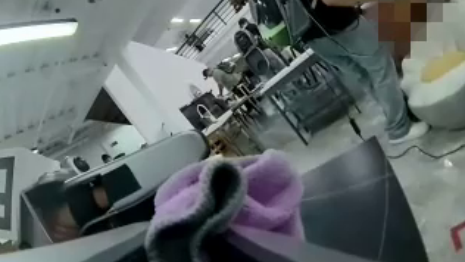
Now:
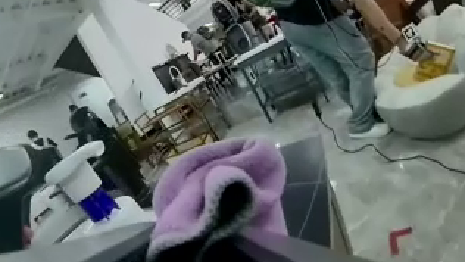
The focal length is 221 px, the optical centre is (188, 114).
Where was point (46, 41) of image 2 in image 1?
[76, 96]
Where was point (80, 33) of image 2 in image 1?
[107, 84]
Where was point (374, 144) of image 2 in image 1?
[417, 145]
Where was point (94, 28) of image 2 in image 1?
[120, 78]
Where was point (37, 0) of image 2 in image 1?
[64, 58]
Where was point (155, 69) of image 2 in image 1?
[183, 110]
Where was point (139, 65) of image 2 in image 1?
[166, 108]
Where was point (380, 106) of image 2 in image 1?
[414, 106]
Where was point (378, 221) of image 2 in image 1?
[437, 220]
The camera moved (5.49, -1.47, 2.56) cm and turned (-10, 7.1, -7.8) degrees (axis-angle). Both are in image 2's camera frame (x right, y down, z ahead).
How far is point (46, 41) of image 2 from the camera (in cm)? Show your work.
In image 1: (76, 96)
Lens distortion: too large to triangulate
Depth: about 371.9 cm
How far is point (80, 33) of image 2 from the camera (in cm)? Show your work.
In image 1: (107, 84)
Lens distortion: too large to triangulate
Depth: about 369.5 cm
